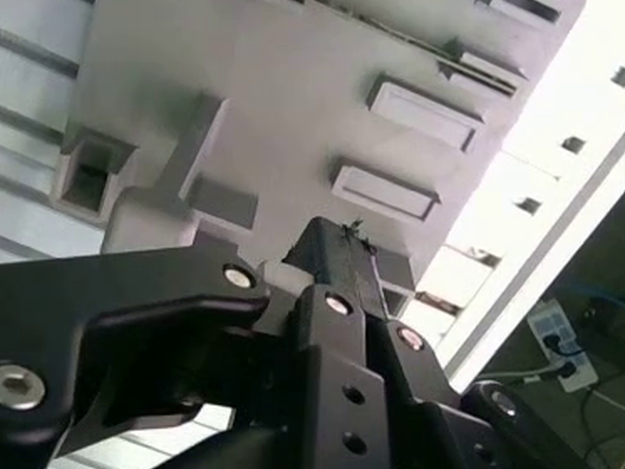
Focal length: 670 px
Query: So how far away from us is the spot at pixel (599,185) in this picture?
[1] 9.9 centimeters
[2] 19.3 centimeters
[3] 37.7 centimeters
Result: 3
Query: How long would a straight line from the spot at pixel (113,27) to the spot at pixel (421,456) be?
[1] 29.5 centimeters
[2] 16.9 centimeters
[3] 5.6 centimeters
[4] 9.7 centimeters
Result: 1
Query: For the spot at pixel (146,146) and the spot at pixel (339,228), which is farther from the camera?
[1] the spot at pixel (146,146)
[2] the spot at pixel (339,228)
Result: 1
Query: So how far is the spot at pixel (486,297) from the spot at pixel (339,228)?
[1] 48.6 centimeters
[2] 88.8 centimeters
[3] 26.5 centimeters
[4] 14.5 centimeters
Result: 3
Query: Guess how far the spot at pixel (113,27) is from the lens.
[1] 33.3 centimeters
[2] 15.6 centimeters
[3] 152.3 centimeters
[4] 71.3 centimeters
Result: 1
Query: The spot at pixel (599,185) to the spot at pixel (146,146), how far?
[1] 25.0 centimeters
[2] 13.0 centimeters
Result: 1
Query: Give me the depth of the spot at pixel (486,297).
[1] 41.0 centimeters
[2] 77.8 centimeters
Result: 1
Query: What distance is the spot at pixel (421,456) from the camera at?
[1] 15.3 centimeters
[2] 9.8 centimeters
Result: 2
